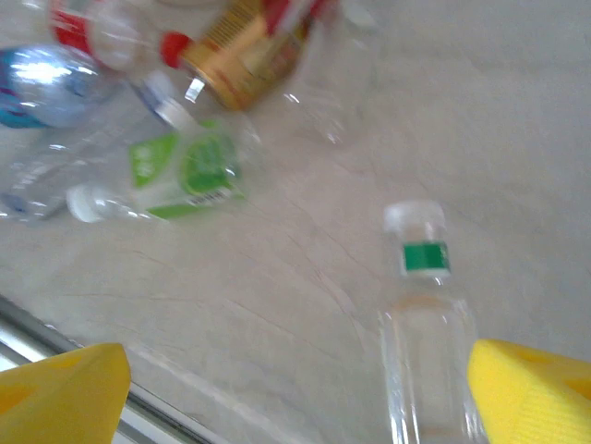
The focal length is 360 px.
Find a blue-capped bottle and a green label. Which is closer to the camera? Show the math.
Blue-capped bottle: pixel (52, 83), depth ≈ 31.0 cm
Green label: pixel (426, 254), depth ≈ 23.6 cm
Compare the depths: 23.6 < 31.0
Answer: green label
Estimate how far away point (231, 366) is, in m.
0.285
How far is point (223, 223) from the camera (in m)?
0.315
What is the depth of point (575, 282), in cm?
26.0
